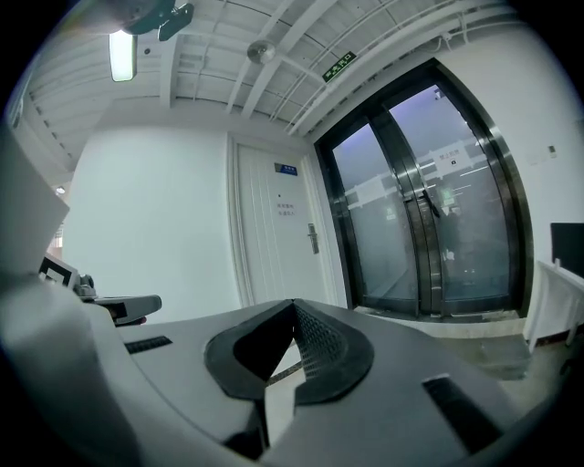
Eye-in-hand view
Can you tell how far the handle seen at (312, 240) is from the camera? 146 cm
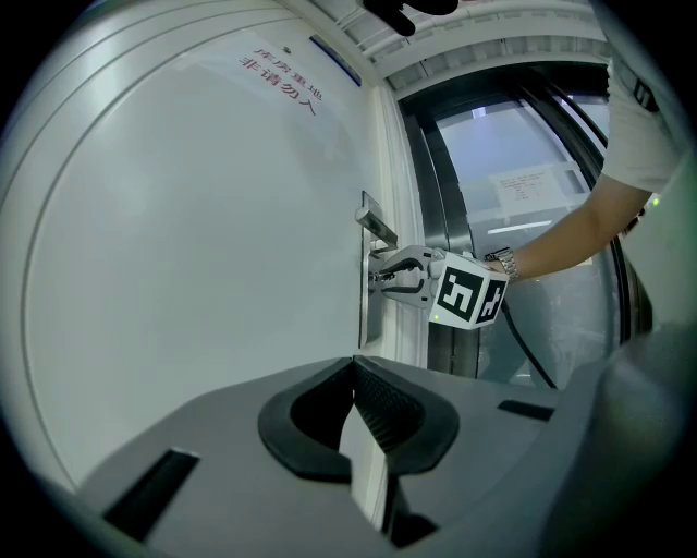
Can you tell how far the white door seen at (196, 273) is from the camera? 12 cm
